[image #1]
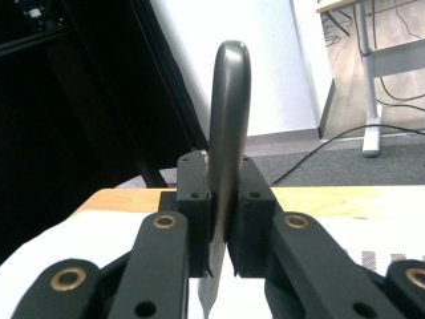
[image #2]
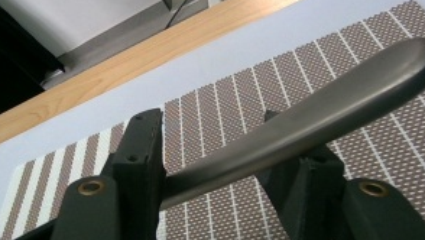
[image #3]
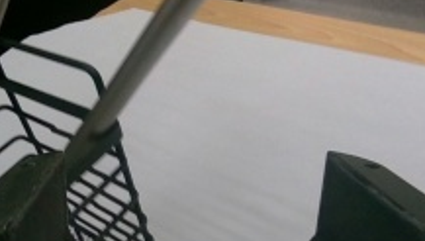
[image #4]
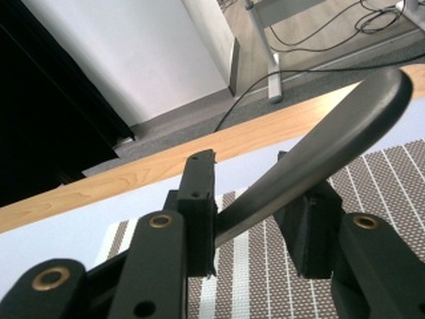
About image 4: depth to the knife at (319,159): 6.3 centimeters.
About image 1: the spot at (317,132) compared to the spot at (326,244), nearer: The spot at (326,244).
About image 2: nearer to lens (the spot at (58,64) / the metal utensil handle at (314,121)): The metal utensil handle at (314,121).
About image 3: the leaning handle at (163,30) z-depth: 11.3 centimeters.
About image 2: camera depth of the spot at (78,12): 164.9 centimeters.
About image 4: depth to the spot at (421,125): 19.6 centimeters.
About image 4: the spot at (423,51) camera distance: 123.9 centimeters.
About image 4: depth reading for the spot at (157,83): 178.0 centimeters.
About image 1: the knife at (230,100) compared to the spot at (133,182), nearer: The knife at (230,100).
